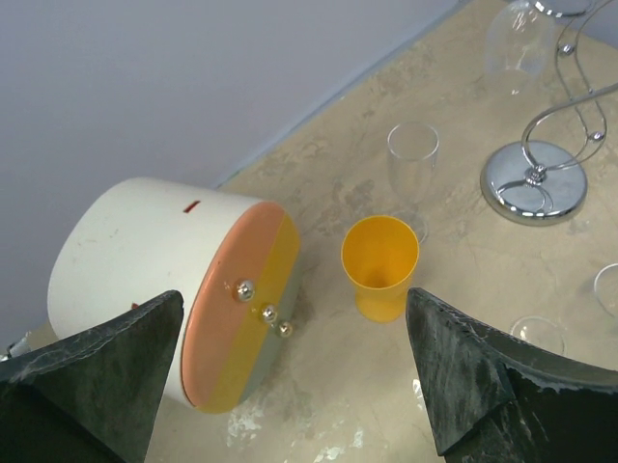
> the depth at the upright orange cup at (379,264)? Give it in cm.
About 47 centimetres
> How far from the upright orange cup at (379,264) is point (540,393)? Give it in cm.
About 41 centimetres
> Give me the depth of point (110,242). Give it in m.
About 0.36 metres
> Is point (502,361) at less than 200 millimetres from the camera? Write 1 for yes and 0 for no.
1
